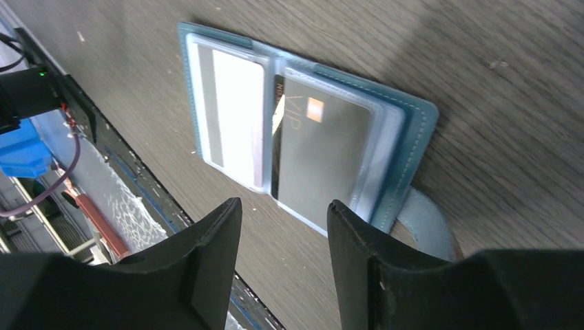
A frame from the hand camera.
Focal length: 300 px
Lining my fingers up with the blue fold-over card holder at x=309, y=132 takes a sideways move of 14mm to the right.
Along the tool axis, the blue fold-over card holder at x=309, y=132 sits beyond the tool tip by 28mm.
